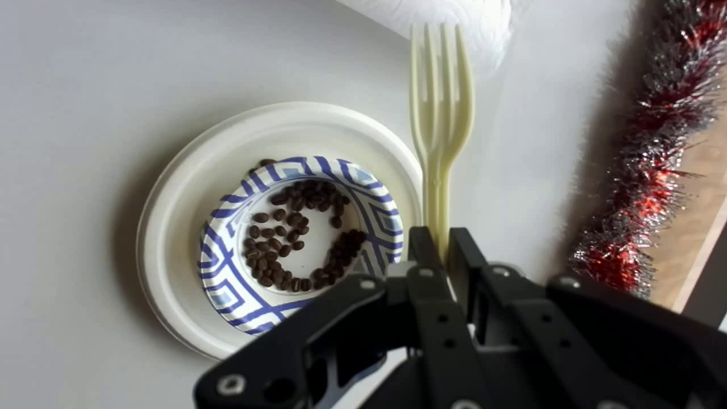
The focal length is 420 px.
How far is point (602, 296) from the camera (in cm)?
11.3
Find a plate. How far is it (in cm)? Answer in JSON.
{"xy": [164, 243], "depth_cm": 27.7}
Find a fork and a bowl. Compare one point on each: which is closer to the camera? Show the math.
Fork: pixel (437, 162), depth: about 17.5 cm
Bowl: pixel (379, 220), depth: about 32.2 cm
Compare the depths: 17.5 < 32.2
Closer: fork
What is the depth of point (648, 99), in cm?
40.1
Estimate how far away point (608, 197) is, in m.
0.44
